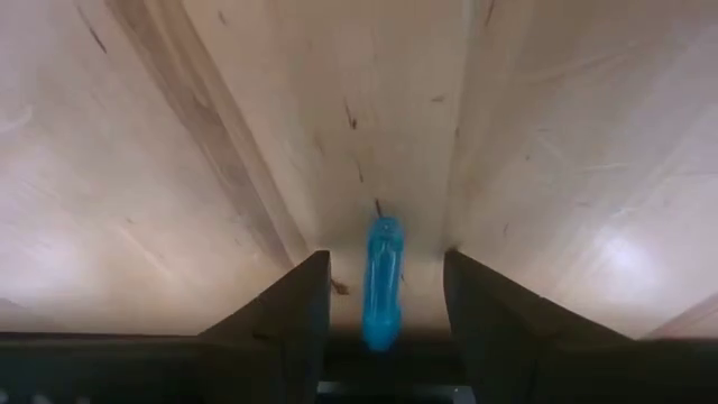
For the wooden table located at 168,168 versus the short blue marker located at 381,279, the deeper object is the short blue marker.
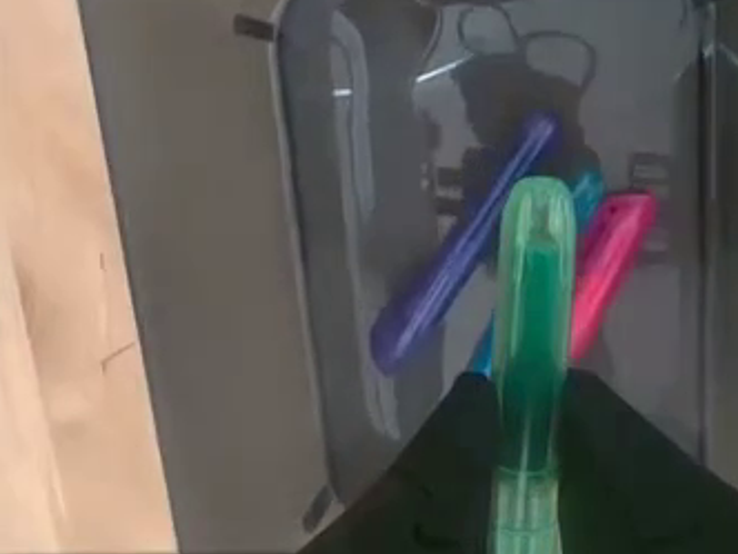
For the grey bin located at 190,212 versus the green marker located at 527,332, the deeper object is the grey bin.
